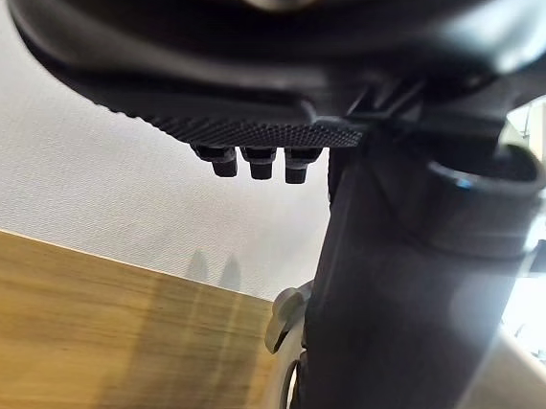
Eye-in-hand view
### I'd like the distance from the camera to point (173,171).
Close to 17.8 cm.

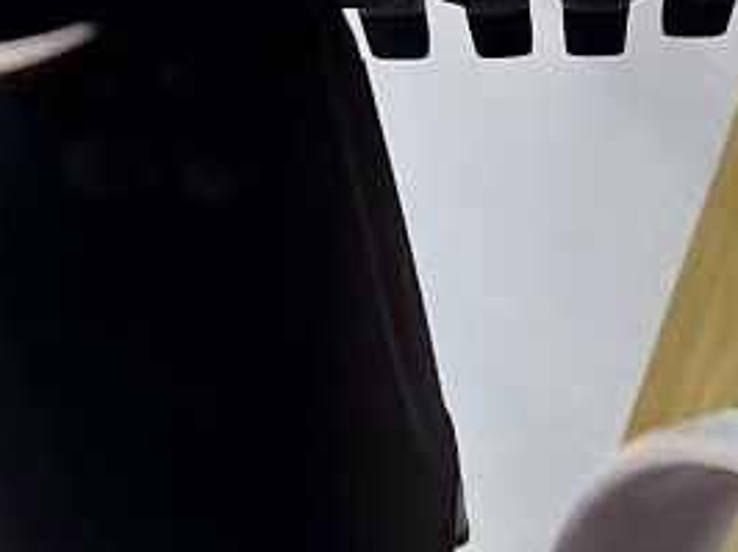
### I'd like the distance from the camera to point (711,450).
Close to 11.7 cm.

